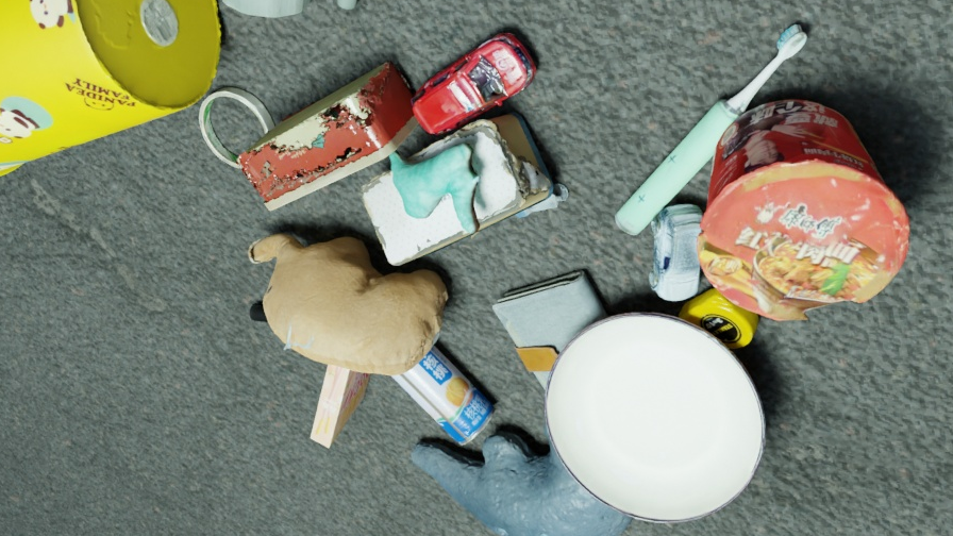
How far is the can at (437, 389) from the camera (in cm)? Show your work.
Opposite edges: (417, 363), (483, 430)
True span ≈ 9.6 cm
Span in the image = √((483 - 417)² + (430 - 363)²) = 94 px
Focal length ≈ 980 px
Distance = focal length · true span / span in the image = 980 · 9.6 / 94 = 100.1 cm
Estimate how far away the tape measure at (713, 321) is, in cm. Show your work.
Opposite edges: (686, 301), (751, 341)
True span ≈ 6.5 cm
Span in the image = √((751 - 686)² + (341 - 301)²) = 76 px
Distance = focal length · true span / span in the image = 980 · 6.5 / 76 = 83.8 cm
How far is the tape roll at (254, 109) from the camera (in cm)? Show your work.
Opposite edges: (213, 91), (265, 134)
True span ≈ 6.7 cm
Span in the image = √((265 - 213)² + (134 - 91)²) = 67 px
Distance = focal length · true span / span in the image = 980 · 6.7 / 67 = 98.0 cm
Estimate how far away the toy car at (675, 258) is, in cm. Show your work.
Opposite edges: (676, 204), (674, 302)
True span ≈ 8.2 cm
Span in the image = √((676 - 674)² + (302 - 204)²) = 98 px
Distance = focal length · true span / span in the image = 980 · 8.2 / 98 = 82.0 cm
